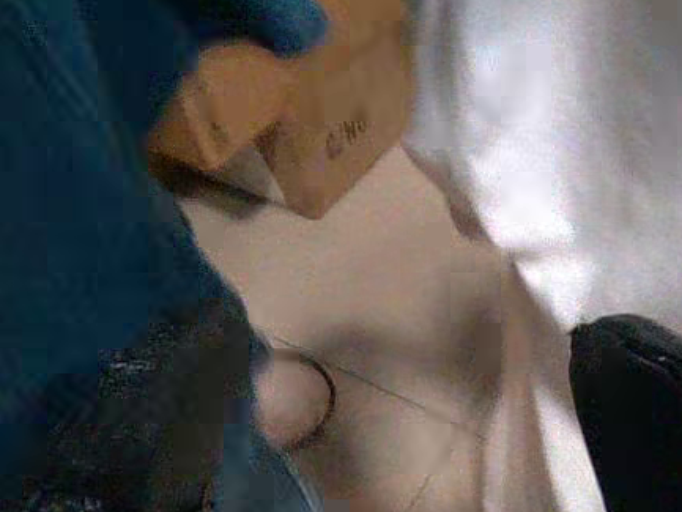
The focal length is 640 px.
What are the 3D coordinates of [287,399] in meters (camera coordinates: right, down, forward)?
(-0.068, 0.183, 0.813)

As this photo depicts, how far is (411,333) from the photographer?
85.3cm

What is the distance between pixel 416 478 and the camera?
749mm

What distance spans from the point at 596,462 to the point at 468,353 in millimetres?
746

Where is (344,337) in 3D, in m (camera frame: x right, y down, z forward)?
(0.004, 0.111, 0.862)

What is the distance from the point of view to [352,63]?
0.950 meters

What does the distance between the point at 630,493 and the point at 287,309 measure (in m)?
0.826

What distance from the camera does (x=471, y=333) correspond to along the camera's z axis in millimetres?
841

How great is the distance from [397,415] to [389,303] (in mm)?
162

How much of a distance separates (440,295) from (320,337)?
17.4cm

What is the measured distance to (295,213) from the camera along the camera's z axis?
3.332 feet

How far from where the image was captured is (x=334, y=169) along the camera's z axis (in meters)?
0.999

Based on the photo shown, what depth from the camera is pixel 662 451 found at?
76 millimetres

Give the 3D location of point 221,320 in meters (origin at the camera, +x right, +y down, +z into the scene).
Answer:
(-0.017, 0.009, 0.093)

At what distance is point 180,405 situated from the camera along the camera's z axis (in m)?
0.073

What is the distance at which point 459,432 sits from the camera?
0.768 metres

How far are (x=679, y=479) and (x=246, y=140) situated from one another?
2.675ft
